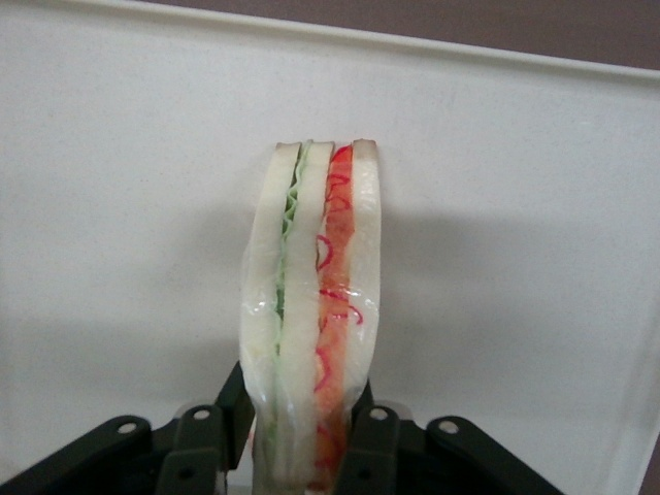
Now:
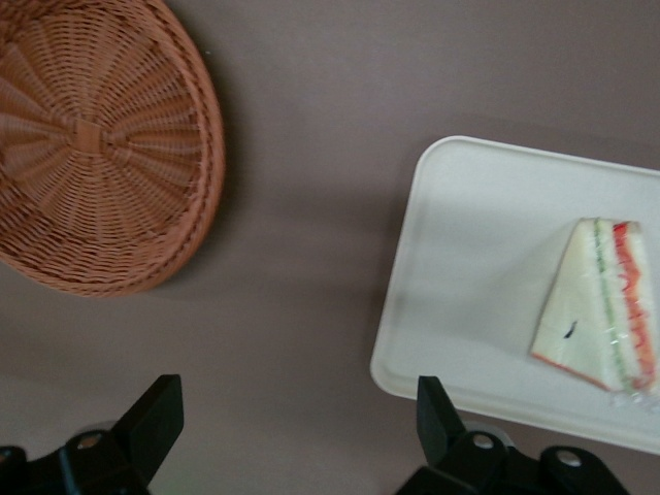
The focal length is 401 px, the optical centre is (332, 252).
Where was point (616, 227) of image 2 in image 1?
[336, 154]
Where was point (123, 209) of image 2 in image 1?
out of view
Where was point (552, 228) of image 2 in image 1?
[226, 169]
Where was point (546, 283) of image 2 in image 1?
hidden
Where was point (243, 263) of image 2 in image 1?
out of view
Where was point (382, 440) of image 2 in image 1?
out of view
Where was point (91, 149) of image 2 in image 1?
out of view
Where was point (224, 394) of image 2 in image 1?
out of view
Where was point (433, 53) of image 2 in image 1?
out of view
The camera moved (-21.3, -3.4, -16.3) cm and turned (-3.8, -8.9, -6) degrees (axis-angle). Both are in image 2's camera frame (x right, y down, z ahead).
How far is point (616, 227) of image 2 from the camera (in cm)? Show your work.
Same point in image 1: (336, 154)
Lens distortion: small
Without the rotation = (336, 154) rotated by (3.8, 8.9, 6) degrees = (412, 128)
Shift in x = 412 − 616 = -204 px
Pixels from centre = 412 − 332 = 80 px
Depth = (focal length × move right − pixels from centre × move ahead) ÷ shift = (401 × (-21.3) − 80 × (-16.3)) ÷ (-204) = (-8541.3 − (-1304)) ÷ (-204) = -7237.3 ÷ (-204) = 35.5 cm
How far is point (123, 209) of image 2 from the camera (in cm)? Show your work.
Same point in image 1: out of view, so can't triangulate
Estimated depth ≈ 39.7 cm
